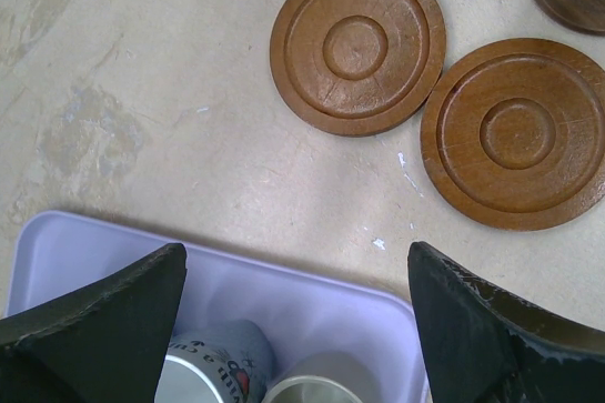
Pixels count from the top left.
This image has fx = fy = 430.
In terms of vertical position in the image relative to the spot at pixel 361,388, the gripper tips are further up.
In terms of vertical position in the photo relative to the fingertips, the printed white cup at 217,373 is further down.
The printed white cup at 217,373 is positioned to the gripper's left.
